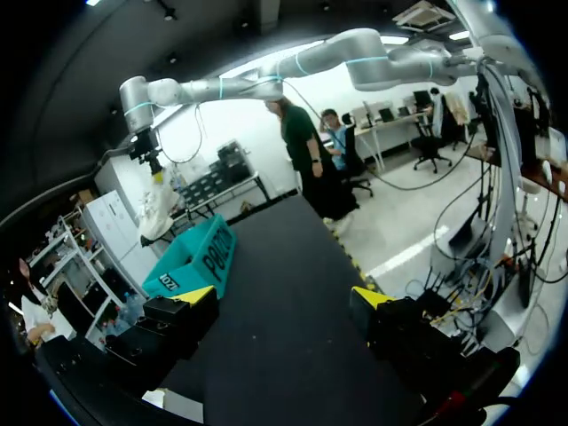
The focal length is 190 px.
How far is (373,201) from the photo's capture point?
2.15 metres

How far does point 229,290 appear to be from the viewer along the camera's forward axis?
561 mm

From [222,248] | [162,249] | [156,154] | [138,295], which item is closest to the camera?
[156,154]

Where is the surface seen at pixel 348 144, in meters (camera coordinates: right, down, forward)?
(0.742, -0.858, 1.977)

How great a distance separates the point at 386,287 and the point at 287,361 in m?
1.08

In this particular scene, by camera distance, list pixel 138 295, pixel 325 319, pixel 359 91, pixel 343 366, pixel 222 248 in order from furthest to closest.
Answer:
1. pixel 359 91
2. pixel 138 295
3. pixel 222 248
4. pixel 325 319
5. pixel 343 366

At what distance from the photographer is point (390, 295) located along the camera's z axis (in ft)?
3.32

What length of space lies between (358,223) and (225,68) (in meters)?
3.04

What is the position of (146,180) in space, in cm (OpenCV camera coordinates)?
(-289.9, -78.6, 311.5)

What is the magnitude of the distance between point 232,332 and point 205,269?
0.21 meters

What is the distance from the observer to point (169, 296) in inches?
20.04

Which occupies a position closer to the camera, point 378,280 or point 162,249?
point 378,280

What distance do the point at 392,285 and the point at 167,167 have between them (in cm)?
385.7

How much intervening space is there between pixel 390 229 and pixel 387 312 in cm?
180.5

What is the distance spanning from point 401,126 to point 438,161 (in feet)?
4.79

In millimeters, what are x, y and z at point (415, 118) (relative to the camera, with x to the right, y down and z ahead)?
(2581, -1957, 2627)

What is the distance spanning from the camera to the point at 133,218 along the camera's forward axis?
8.763 feet

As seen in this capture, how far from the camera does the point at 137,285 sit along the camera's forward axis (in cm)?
221.2

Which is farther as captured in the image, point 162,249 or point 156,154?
point 162,249

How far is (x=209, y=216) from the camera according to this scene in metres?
3.54

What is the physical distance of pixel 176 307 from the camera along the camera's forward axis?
6.6 centimetres

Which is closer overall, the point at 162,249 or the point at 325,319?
the point at 325,319

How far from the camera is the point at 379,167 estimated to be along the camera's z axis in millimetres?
2875
